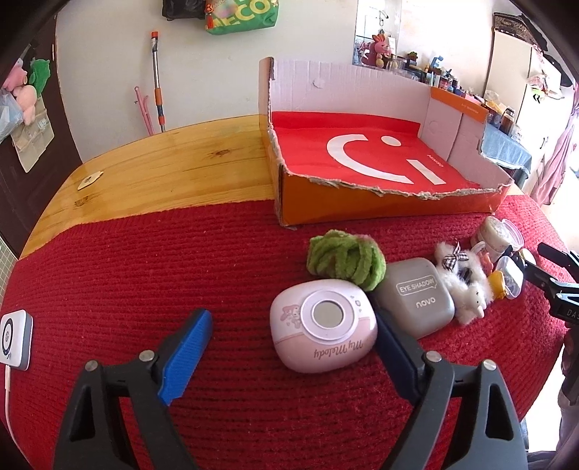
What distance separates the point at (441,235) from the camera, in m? ~0.161 m
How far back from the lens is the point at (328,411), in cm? ~8.6 cm
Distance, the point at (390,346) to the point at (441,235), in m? ~0.131 m
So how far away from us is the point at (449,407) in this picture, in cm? ~7.8 cm
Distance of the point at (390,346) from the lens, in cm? ~8.3 cm
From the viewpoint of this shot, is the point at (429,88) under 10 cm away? Nope
